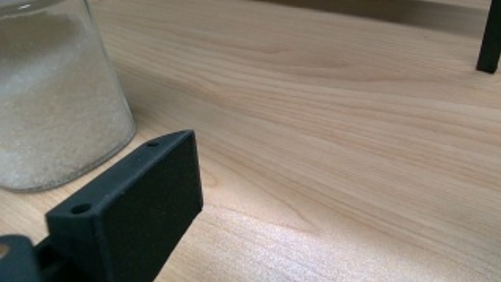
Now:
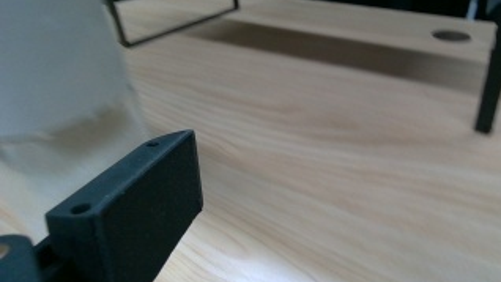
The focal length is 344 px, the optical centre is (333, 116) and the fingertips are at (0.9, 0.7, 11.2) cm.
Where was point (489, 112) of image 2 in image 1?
[492, 54]
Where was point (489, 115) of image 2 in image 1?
[492, 57]
